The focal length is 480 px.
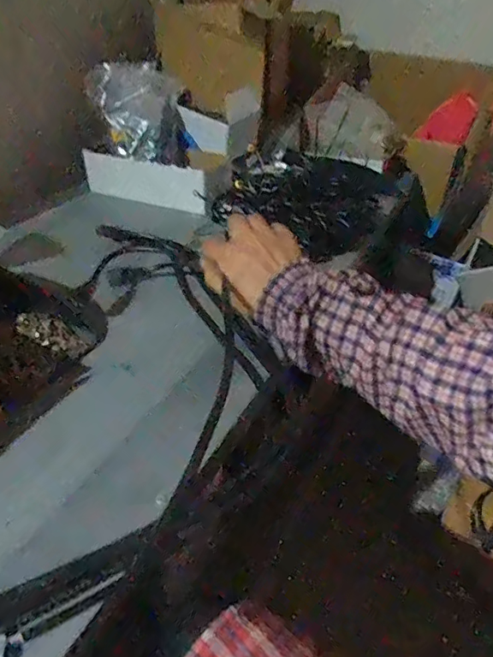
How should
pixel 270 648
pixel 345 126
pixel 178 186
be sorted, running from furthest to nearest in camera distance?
pixel 345 126
pixel 178 186
pixel 270 648

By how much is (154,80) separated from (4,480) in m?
0.860

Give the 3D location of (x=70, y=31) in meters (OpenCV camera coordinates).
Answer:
(-0.373, -0.631, 1.028)

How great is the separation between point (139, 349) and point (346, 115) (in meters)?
0.717

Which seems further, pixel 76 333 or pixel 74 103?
pixel 74 103

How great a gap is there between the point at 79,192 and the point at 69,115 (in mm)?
170

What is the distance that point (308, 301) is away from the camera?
42.7 centimetres

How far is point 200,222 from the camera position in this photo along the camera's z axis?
0.975 meters

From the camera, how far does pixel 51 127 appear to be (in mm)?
1069

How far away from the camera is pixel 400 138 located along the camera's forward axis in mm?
1040

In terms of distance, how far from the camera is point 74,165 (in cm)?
104.8

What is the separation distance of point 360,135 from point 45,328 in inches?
31.29

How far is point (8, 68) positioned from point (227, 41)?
1.532ft

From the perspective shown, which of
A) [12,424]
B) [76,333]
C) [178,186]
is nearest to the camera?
[12,424]

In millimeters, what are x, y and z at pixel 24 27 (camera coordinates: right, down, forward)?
(-466, -631, 1017)

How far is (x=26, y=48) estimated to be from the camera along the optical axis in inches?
40.42

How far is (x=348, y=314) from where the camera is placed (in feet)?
1.350

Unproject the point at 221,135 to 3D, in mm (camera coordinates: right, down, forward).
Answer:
(-52, -395, 993)

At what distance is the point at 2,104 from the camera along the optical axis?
103.7 cm

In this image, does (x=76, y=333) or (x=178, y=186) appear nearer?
(x=76, y=333)

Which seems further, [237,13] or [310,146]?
[310,146]

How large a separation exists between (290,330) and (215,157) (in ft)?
2.266

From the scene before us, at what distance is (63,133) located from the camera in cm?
105.9
